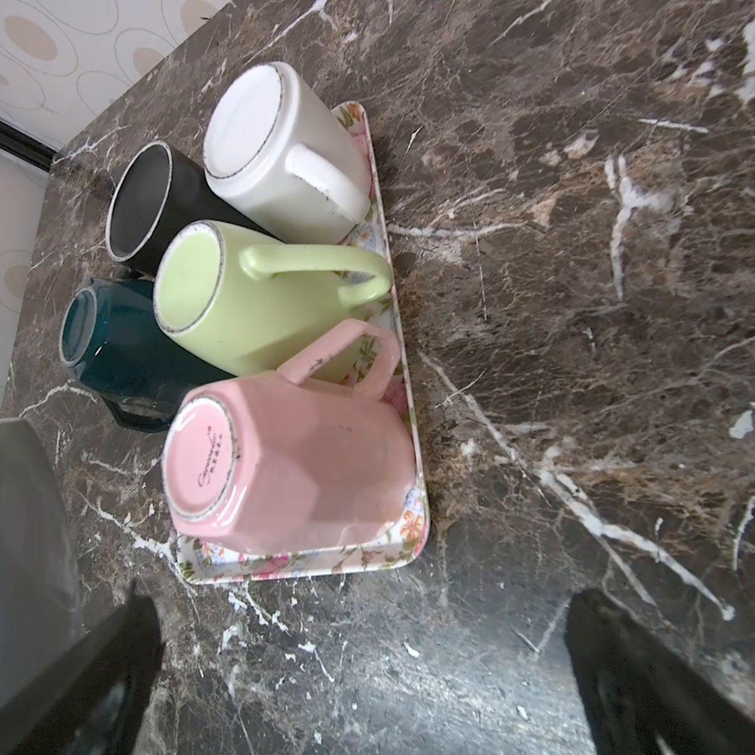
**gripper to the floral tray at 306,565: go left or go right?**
Left.

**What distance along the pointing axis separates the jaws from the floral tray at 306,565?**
Around 5 inches.

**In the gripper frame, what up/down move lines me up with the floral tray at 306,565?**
Down by 5 inches.

